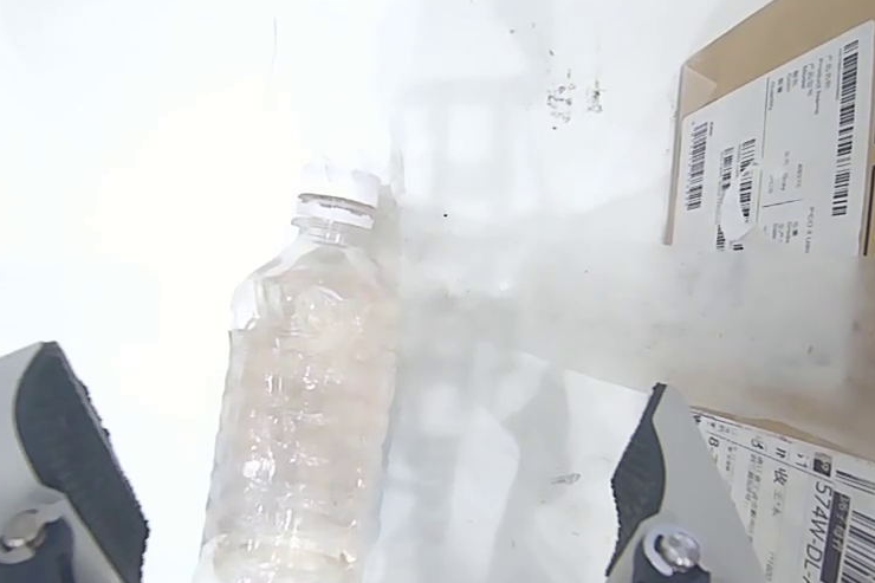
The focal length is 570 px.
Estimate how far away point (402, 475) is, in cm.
25.6
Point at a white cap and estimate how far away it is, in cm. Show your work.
Pixel: (319, 176)
Endpoints: (301, 177), (379, 190)
Span in the image = √((379 - 301)² + (190 - 177)²) = 79 px
Actual span ≈ 3.3 cm
Distance from the camera = focal length · actual span / span in the image = 570 · 3.3 / 79 = 23.8 cm
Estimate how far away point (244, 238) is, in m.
0.240
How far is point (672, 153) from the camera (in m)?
0.235
